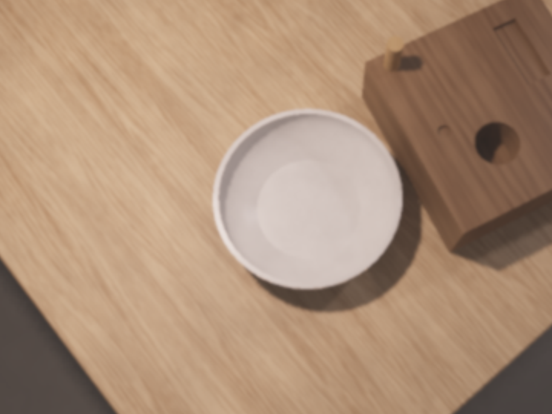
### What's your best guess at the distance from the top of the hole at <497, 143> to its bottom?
Roughly 34 mm.

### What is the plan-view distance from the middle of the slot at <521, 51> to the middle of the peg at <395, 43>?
Roughly 114 mm.

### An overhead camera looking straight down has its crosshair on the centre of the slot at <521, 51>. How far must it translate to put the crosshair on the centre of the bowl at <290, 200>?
Roughly 223 mm.

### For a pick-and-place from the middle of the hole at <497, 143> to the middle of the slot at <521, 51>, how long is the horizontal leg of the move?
Roughly 90 mm.

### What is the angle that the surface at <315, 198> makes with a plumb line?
Roughly 90°.

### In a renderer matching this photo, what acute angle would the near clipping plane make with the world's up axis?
Roughly 71°.

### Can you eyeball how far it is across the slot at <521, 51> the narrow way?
Roughly 23 mm.

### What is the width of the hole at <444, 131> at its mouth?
Roughly 12 mm.

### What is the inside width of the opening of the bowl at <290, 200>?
Roughly 153 mm.

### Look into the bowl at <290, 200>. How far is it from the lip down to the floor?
Roughly 35 mm.

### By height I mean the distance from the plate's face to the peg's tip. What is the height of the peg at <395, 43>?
Roughly 32 mm.

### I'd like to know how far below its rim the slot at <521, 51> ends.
Roughly 5 mm.

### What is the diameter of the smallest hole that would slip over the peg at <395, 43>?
Roughly 14 mm.

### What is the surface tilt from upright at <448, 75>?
Roughly 90°.

